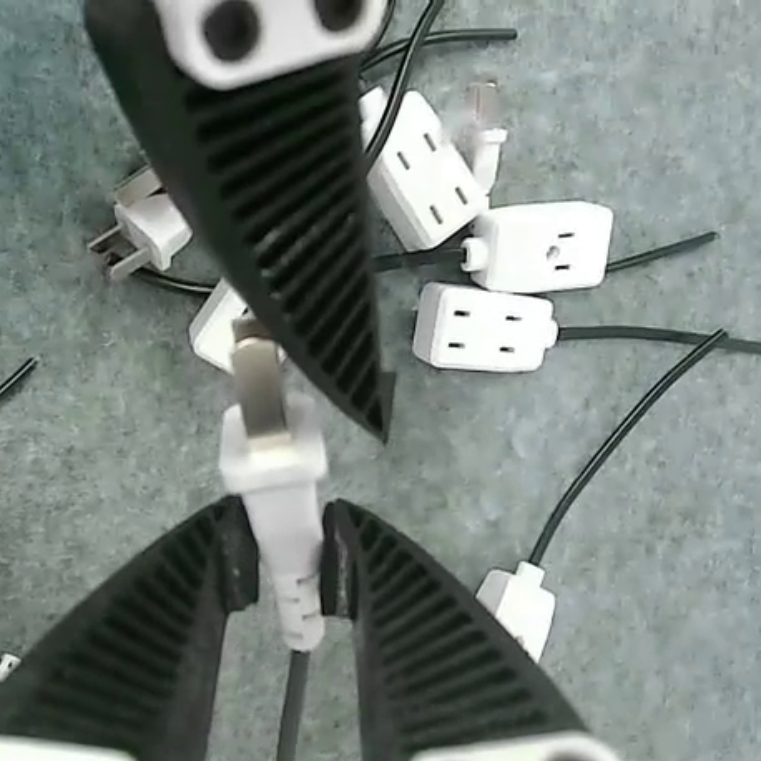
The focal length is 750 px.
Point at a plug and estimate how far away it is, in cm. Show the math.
Pixel: (469, 328)
Opposite edges: (481, 369), (491, 292)
Span in pixels = sqrt((491 - 481)^2 + (369 - 292)^2) = 78 px
Actual span ≈ 2.9 cm
Depth = focal length * actual span / span in pixels = 750 * 2.9 / 78 = 27.9 cm
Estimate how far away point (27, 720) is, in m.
0.080
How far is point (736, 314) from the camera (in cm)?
34.3
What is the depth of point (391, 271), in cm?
28.3
